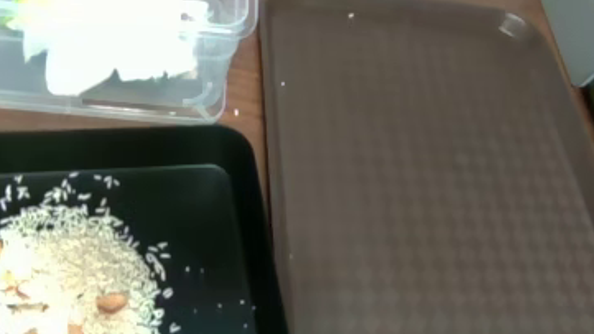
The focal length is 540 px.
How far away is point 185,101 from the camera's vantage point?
0.410 m

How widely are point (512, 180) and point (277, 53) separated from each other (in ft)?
0.760

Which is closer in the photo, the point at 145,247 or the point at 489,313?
the point at 145,247

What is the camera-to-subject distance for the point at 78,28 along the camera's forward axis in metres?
0.331

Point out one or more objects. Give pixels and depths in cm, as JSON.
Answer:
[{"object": "rice", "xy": [61, 305], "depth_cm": 31.6}]

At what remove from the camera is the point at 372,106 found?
47.8 cm

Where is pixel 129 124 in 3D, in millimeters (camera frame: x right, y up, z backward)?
(-129, 33, -400)

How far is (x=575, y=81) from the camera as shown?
1.837ft

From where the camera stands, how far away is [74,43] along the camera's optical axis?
1.129ft

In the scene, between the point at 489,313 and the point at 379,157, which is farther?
the point at 379,157

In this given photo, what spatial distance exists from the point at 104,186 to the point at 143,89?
7.8 cm

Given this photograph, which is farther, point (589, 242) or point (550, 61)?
point (550, 61)

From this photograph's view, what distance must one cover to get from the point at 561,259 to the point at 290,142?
0.782ft

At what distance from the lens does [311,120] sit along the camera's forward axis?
0.452 m

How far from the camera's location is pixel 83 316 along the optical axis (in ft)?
1.040

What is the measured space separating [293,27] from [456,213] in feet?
0.720

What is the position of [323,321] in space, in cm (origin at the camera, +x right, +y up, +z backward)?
(1.7, -10.6, -36.7)

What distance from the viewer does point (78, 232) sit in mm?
346
